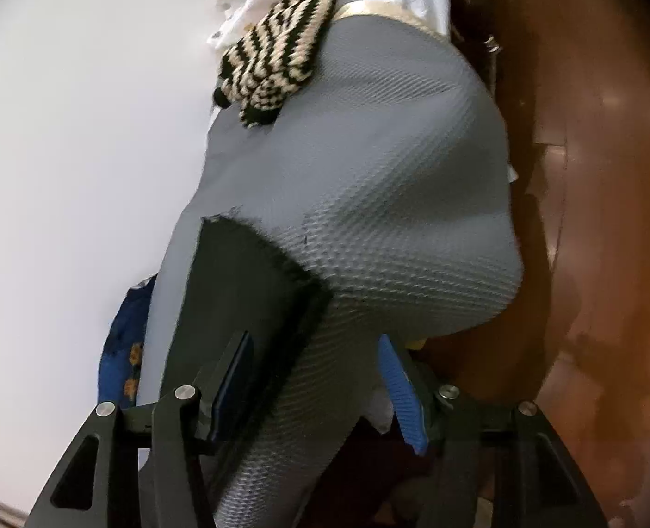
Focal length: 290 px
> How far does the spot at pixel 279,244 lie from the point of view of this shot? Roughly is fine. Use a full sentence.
The spot at pixel 279,244 lies at roughly 7in from the camera.
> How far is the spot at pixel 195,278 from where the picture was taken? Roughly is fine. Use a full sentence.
The camera is separated from the spot at pixel 195,278 by 10in.
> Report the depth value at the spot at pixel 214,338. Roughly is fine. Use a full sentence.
Looking through the camera, the spot at pixel 214,338 is about 8in away.
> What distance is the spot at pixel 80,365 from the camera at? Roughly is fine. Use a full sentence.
The camera's distance to the spot at pixel 80,365 comes out to 21in.
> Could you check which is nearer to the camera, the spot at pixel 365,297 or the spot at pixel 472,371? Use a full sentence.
Of the spot at pixel 365,297 and the spot at pixel 472,371, the lower depth value goes to the spot at pixel 365,297.
